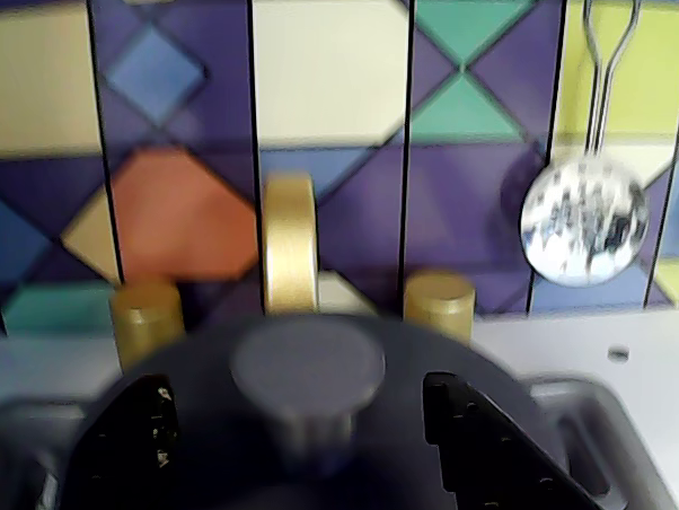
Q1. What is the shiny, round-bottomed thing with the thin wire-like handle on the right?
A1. It looks like a metal ladle.

Q2. The ladle @ (x=583, y=220) farther than the surface at (x=641, y=481) by?
A2. The ladle @ (x=583, y=220) is 5.9cm farther back.

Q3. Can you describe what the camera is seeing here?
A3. A dark, round object with a grey knob on top fills the lower middle of the view, with black gripper fingers on either side. Behind it are gold-coloured fittings and a wall of colourful geometric tiles. A shiny metal utensil hangs in front of the wall on the right, above a pale surface.

Q4. If I'm looking through this camera, how far away is the surface at (x=303, y=103)?
A4. Around 28.1cm.

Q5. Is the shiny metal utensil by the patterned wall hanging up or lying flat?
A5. Hanging up

Q6. Let me know the depth of the surface at (x=556, y=291).
A6. The camera is 32.0cm from the surface at (x=556, y=291).

